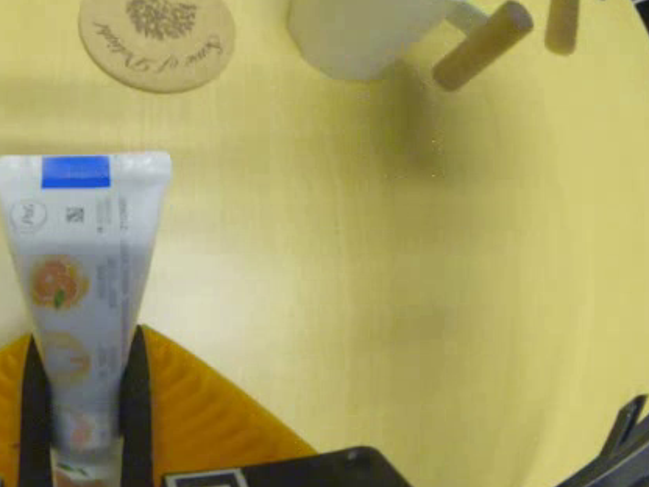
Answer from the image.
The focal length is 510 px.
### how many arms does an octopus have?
it has eight arms

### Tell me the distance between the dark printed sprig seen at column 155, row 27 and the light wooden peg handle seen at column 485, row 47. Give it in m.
~0.217 m

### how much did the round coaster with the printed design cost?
i can't tell what it cost from a photo.

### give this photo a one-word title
tabletop

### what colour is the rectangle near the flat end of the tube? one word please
blue

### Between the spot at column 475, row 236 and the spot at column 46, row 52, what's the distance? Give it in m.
~0.329 m

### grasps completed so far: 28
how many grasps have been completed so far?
28 grasps have been completed so far.

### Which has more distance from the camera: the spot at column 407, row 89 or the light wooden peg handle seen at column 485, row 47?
The spot at column 407, row 89

